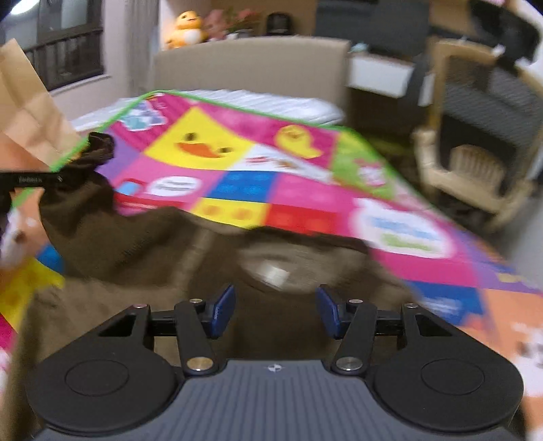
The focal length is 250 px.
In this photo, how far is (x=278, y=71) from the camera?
104.6 cm

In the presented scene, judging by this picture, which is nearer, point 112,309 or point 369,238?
point 112,309

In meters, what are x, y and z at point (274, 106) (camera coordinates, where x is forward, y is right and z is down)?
(0.857, -0.012, -0.464)

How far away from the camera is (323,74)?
0.984m

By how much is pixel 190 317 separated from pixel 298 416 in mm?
55

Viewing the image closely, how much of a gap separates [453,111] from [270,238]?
771 millimetres

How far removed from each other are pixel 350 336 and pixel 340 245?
0.187 meters

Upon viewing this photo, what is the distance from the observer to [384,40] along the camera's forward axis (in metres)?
1.028

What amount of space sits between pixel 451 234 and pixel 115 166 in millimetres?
559

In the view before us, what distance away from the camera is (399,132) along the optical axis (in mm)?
742

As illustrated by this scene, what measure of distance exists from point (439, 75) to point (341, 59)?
1.654 ft

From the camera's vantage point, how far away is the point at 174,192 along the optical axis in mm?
330

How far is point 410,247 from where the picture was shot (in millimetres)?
260

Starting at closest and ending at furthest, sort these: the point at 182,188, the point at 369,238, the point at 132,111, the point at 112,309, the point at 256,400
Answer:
the point at 256,400
the point at 112,309
the point at 369,238
the point at 182,188
the point at 132,111

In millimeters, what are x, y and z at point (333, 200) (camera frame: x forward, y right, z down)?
(317, 71, -39)

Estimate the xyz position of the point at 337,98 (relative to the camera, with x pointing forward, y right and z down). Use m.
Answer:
(1.025, 0.272, -0.610)

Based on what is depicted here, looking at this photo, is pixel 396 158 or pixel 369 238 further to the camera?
pixel 396 158

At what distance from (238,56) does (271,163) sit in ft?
3.465

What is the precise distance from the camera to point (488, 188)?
63.1 cm

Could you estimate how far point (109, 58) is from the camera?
158.9cm

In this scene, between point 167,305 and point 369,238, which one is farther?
point 369,238

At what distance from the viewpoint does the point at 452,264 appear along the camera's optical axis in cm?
24.2

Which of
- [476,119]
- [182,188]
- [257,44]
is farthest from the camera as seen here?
[257,44]
